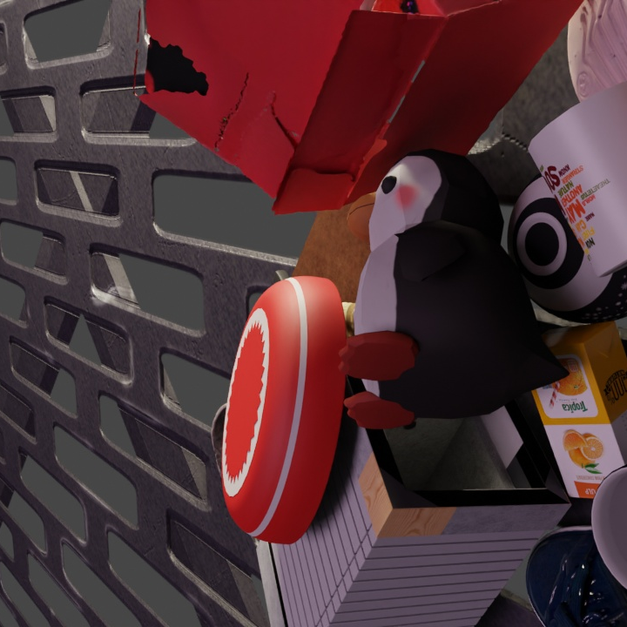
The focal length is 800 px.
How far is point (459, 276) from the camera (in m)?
0.47
